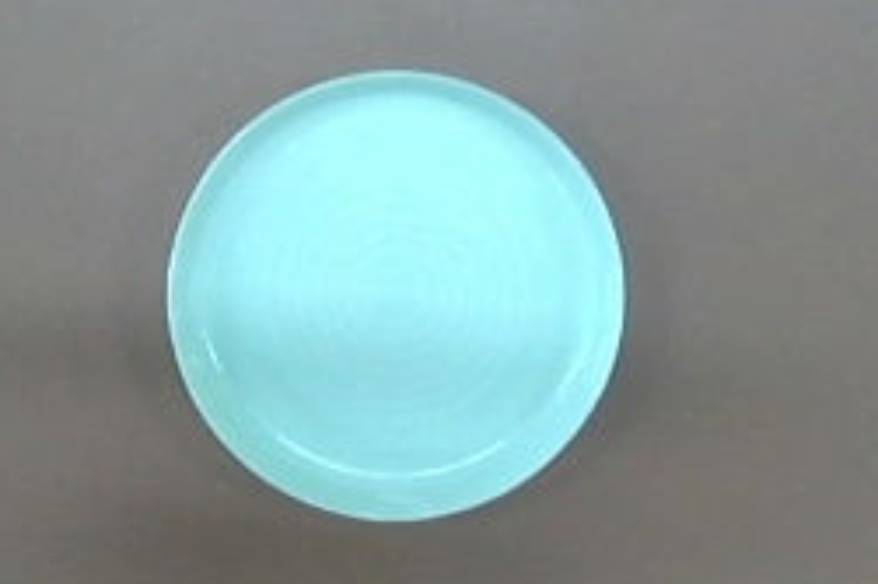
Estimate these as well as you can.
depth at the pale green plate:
561 mm
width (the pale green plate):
185 mm
